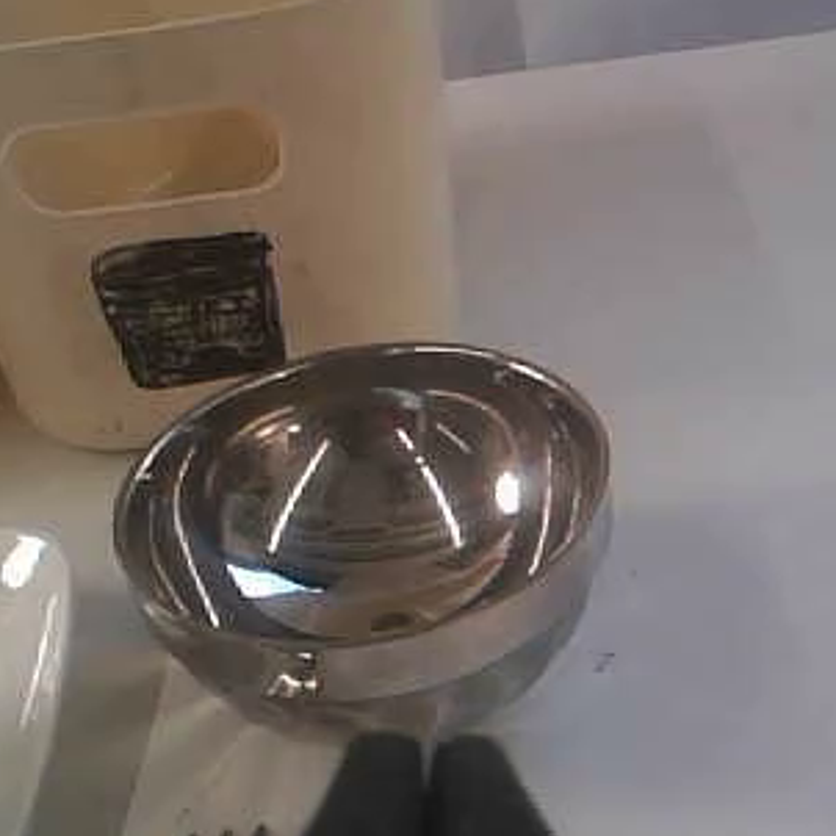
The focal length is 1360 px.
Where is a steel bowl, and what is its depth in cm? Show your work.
Location: (364, 521)
Endpoints: (114, 537), (604, 537)
Size in the image = 604 - 114 = 490 px
Real size ≈ 12.1 cm
Distance = focal length * real size / size in the image = 1360 * 12.1 / 490 = 33.6 cm
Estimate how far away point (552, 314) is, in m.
0.525
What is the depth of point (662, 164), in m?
0.620
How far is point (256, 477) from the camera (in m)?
0.374
